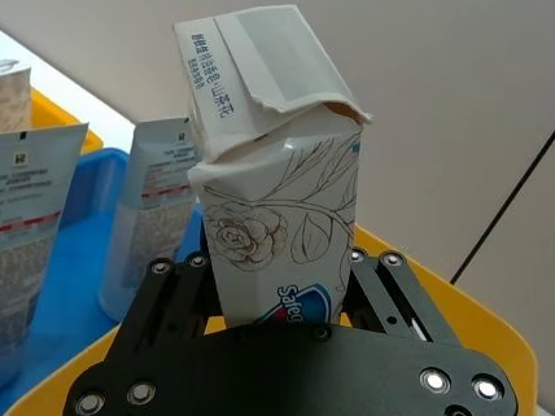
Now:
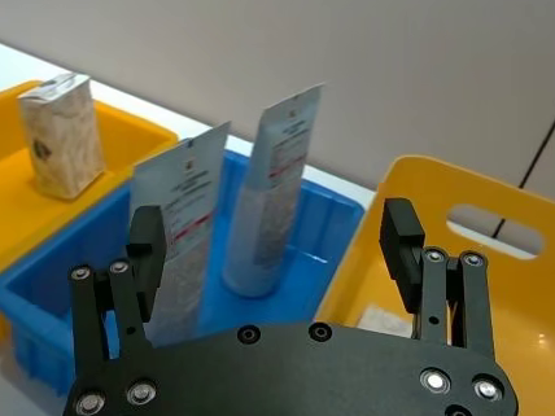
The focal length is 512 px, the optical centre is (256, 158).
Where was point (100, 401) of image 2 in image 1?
on the gripper
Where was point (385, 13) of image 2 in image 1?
[348, 65]
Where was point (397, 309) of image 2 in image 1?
hidden
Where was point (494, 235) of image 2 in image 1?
hidden
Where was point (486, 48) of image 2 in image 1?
[441, 120]
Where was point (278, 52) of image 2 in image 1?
hidden
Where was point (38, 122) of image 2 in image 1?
out of view
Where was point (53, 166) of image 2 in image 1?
out of view
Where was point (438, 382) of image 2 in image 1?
on the gripper
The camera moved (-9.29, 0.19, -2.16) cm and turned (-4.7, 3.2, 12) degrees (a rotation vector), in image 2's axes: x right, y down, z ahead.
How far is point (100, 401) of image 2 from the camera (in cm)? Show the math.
In image 1: it moves with the camera, so can't triangulate
Estimated depth ≈ 10.7 cm
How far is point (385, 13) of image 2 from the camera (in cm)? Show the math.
In image 1: (348, 65)
Lens distortion: small
Corrected for the turn = (348, 65) rotated by (4.7, -3.2, -12) degrees = (295, 8)
Disparity in x = 295 - 385 = -90 px
Pixels from centre = 295 - 256 = 39 px
Depth = (focal length · move right - pixels from centre · move ahead) / disparity = (512 · (-9.29) - 39 · (-2.16)) / (-90) = (-4756.48 - (-84.24)) / (-90) = -4672.24 / (-90) = 51.9 cm
